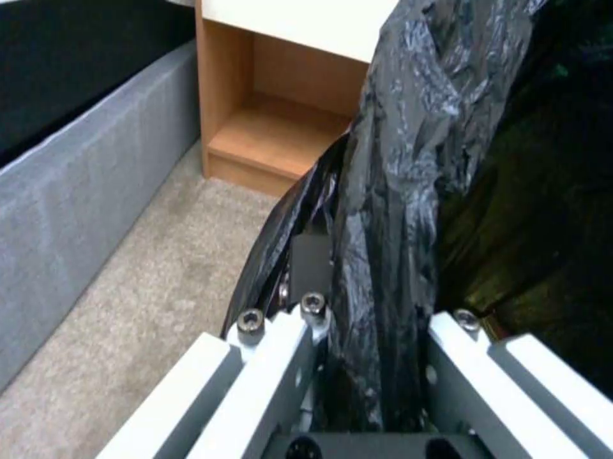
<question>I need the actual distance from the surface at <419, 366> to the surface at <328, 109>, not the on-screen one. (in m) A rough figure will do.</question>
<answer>0.90 metres</answer>
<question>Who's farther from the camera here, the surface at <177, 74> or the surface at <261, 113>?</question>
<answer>the surface at <261, 113></answer>
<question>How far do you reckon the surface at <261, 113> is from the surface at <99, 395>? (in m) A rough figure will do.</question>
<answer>0.62 metres</answer>
